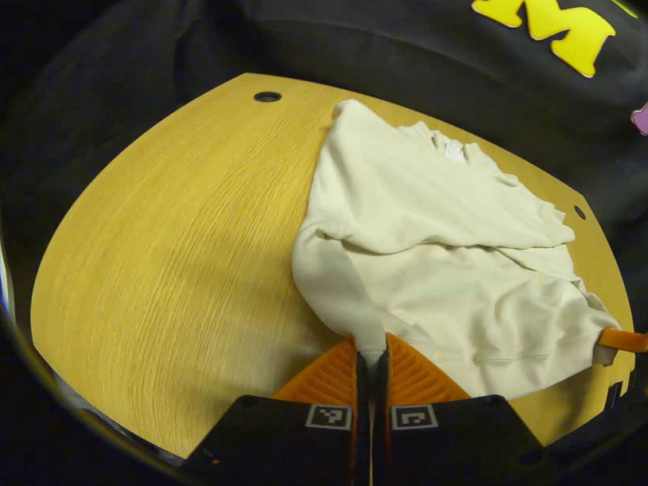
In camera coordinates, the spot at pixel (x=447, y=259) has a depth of 21.3 cm.
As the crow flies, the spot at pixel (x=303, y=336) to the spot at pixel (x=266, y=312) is 3.3 cm.
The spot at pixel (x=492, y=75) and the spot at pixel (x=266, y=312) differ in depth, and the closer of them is the spot at pixel (x=266, y=312).
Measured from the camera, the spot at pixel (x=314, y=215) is 22.2 cm away.
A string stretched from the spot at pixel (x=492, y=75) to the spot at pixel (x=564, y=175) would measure 39.3 cm.
